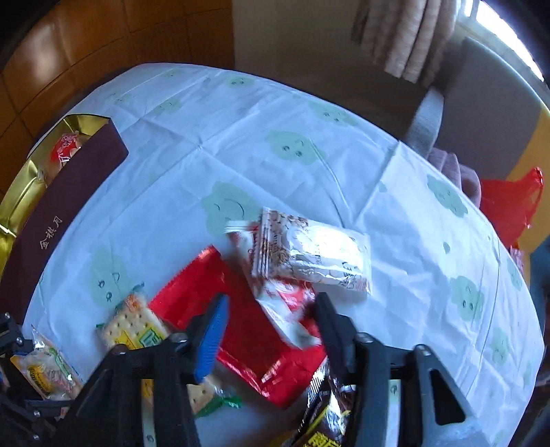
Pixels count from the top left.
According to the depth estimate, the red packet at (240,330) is 118 millimeters from the camera.
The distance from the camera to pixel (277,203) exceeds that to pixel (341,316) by 82 millimeters.
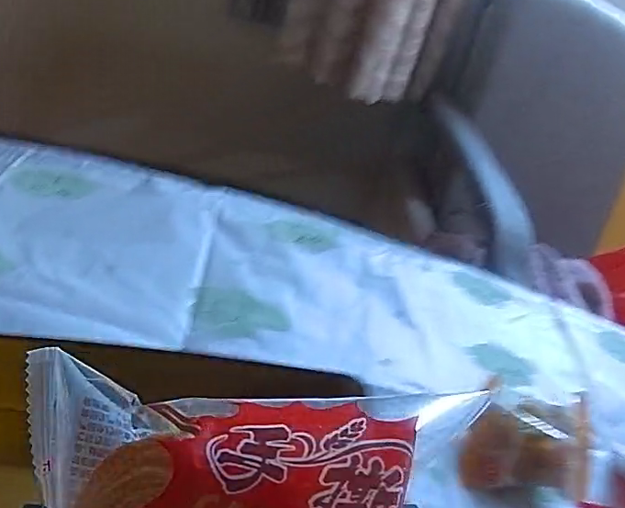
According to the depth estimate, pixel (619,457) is 382 millimeters from the camera.
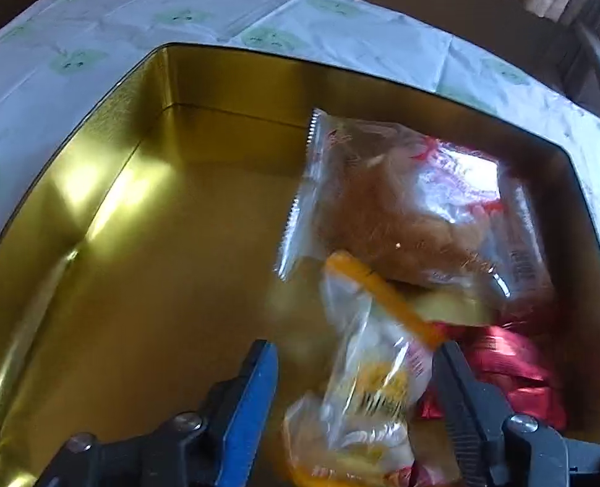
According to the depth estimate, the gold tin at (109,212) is 198 millimeters from the camera.
